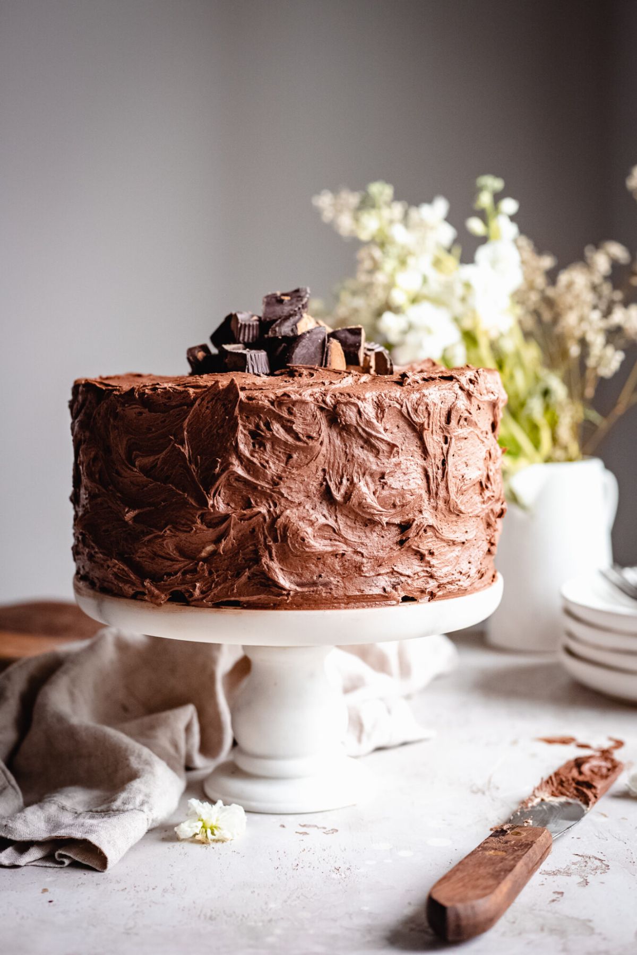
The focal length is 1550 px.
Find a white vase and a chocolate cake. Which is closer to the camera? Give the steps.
White vase: at (550, 547), depth ≈ 103.9 cm
Chocolate cake: at (289, 472), depth ≈ 70.4 cm
Depths: 70.4 < 103.9
Closer to the camera: chocolate cake
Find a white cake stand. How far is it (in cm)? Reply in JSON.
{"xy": [290, 687], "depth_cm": 77.5}
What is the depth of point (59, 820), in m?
0.727
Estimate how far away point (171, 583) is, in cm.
71.7
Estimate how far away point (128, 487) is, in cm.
72.6
